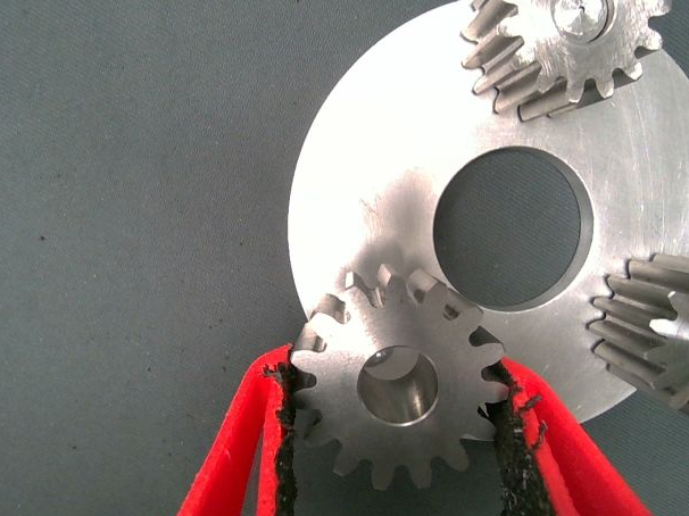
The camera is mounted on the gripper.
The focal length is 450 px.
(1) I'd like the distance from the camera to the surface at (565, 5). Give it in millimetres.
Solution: Approximately 106mm
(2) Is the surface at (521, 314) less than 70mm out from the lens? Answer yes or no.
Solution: No
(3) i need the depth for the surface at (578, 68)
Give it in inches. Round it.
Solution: Approximately 4in
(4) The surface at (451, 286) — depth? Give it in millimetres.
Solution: Approximately 140mm
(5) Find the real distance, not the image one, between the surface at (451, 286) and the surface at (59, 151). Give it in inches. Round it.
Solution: Approximately 5in
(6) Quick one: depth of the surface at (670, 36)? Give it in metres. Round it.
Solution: Approximately 0.14m
